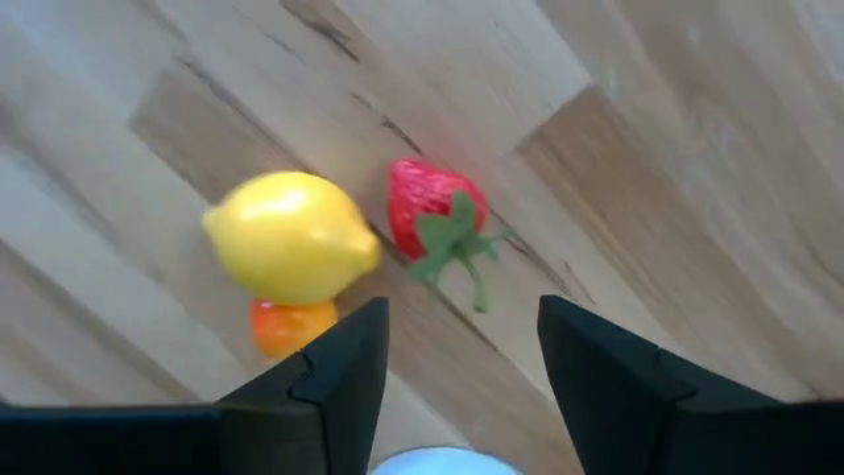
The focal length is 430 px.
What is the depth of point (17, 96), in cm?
16.1
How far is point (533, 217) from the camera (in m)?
0.151
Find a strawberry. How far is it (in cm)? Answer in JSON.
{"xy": [433, 210], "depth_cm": 12.2}
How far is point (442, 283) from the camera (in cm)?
16.6
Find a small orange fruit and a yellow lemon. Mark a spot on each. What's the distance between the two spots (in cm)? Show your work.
Small orange fruit: at (293, 325), depth ~ 14.9 cm
Yellow lemon: at (292, 238), depth ~ 12.7 cm
Gap across the image ~ 3.1 cm
Depth gap = 14.9 - 12.7 = 2.2 cm
Straight-line distance = sqrt(gap across the image**2 + depth gap**2) = sqrt(3.1**2 + 2.2**2) = 3.8 cm
